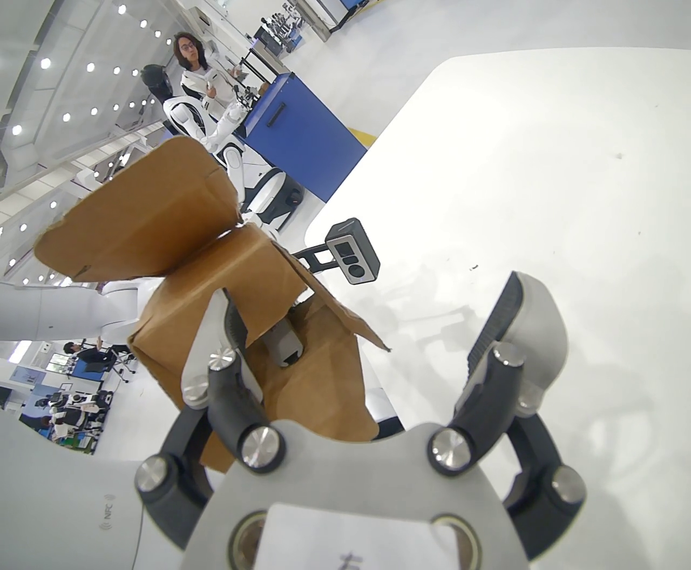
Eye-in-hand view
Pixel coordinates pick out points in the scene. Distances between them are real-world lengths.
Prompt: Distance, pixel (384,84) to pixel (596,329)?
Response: 306.5 centimeters

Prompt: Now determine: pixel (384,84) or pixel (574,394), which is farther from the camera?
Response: pixel (384,84)

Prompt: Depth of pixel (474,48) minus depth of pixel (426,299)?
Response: 141.6 centimeters

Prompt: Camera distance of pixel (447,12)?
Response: 237.1 centimeters

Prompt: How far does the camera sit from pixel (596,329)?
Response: 24.2 centimeters

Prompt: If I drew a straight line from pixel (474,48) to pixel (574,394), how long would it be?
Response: 241.8 centimeters

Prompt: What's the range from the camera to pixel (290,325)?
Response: 18.2 centimeters

